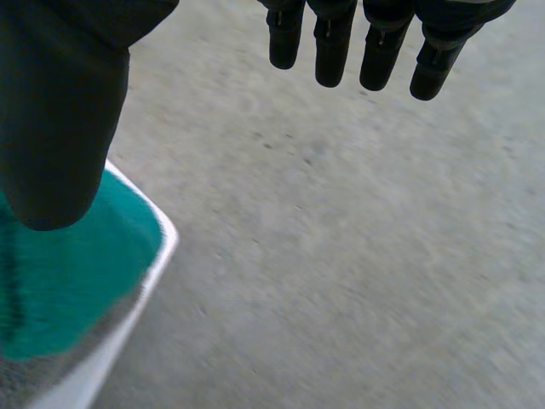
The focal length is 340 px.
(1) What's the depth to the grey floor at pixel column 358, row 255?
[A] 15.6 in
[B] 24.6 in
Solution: B
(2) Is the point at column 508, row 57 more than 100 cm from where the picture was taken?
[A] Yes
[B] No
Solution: B
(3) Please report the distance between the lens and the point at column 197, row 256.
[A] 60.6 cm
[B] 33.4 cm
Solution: A
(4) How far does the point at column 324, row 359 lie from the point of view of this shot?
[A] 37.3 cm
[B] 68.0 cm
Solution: B
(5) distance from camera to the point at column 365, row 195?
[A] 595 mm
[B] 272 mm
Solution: A
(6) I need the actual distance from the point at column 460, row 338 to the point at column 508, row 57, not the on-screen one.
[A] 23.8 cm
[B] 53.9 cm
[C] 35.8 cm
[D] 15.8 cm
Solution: B
